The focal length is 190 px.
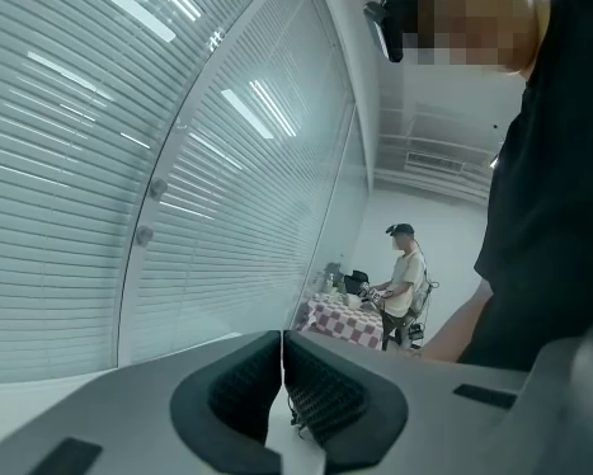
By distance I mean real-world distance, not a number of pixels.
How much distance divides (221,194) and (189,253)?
19.3 cm

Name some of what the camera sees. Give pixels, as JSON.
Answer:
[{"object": "window blinds", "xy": [28, 170]}, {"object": "person", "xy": [401, 277]}]

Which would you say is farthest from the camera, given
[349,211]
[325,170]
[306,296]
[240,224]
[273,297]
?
[349,211]

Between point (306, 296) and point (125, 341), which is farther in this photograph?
point (306, 296)

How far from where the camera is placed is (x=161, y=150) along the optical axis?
0.324 meters

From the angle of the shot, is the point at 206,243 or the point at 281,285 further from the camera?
the point at 281,285

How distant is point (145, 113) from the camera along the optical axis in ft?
0.881

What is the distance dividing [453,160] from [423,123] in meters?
0.768

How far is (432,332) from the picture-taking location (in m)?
2.963

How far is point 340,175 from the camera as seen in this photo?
1.566 m

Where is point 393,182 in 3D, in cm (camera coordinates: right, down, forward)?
(184.6, -105.0, 340.3)

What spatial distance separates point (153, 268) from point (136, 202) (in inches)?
6.21

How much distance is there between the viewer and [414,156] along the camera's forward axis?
2772 millimetres

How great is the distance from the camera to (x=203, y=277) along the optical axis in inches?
21.18

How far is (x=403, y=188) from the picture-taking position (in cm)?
356.6

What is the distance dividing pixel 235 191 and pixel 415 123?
3330 millimetres

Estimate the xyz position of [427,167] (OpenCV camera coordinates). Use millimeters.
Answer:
(2196, -1173, 2790)

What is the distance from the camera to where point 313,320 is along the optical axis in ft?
5.272
